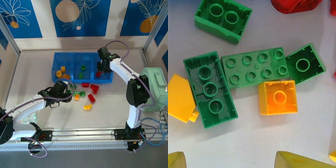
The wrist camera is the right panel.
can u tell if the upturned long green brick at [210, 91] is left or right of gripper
Confirmed: left.
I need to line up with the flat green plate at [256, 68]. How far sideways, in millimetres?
About 25 mm right, I think.
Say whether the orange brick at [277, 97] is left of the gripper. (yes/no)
No.
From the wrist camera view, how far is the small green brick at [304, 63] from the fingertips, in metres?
About 0.13 m from the small green brick at [304, 63].
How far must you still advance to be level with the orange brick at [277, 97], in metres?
Roughly 0.08 m.
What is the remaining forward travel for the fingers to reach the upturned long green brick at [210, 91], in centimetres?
Around 8 cm to go.
